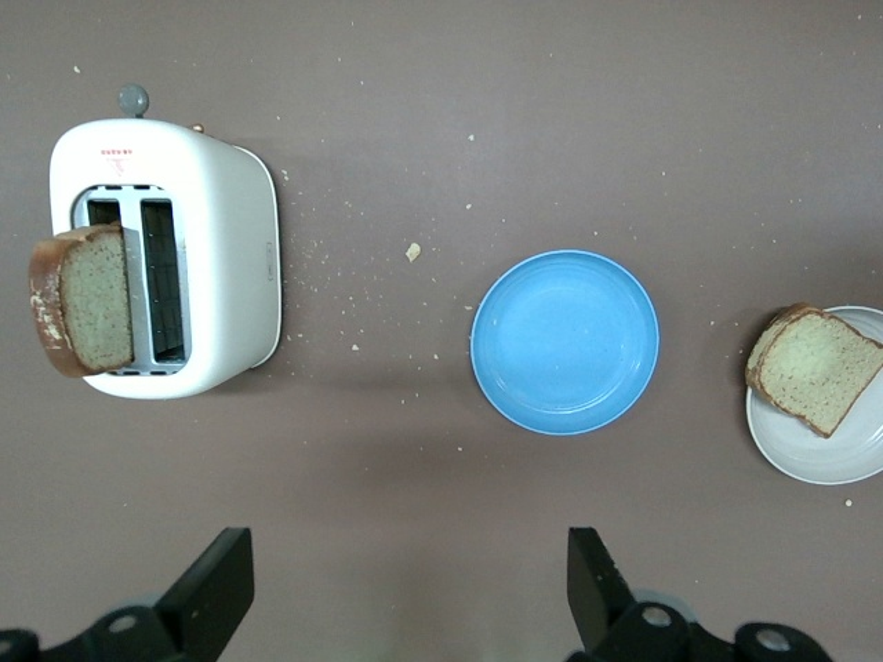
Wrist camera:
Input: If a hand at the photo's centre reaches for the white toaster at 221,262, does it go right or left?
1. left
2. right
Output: 1
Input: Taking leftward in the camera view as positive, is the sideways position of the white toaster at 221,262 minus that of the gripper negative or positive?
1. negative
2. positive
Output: 2
